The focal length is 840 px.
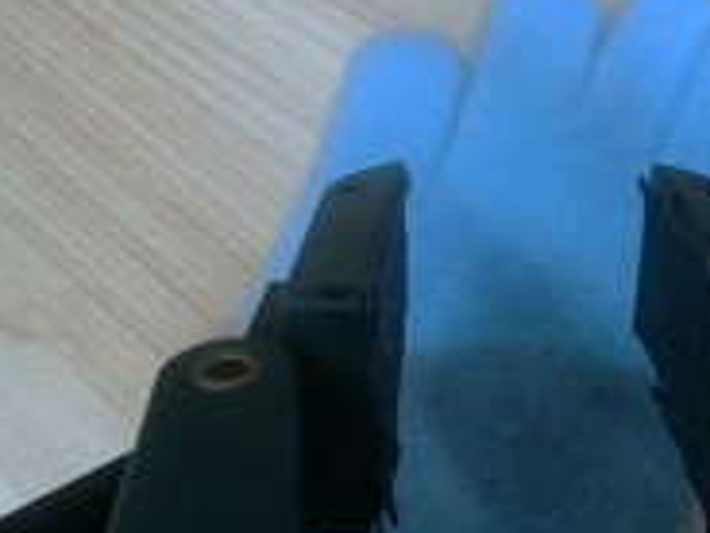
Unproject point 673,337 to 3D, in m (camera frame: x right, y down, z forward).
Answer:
(0.033, 0.007, 0.084)

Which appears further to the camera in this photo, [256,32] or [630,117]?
[256,32]

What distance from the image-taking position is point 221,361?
0.071 metres

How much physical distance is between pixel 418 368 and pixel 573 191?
0.031 m

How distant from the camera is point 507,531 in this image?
0.096m

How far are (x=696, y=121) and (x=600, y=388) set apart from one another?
4.2 centimetres

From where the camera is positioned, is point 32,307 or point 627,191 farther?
point 32,307

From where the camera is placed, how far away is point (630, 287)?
0.344 ft

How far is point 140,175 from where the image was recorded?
0.478 ft

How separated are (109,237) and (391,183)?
6.6 centimetres

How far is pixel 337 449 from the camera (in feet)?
0.246

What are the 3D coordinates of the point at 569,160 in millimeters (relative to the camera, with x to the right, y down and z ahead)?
(30, -15, 113)

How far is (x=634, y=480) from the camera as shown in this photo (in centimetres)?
9.8

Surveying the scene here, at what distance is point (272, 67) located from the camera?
0.494ft

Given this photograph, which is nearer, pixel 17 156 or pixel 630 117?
pixel 630 117

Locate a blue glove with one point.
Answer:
(592, 222)

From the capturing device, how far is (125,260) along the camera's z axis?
140 mm
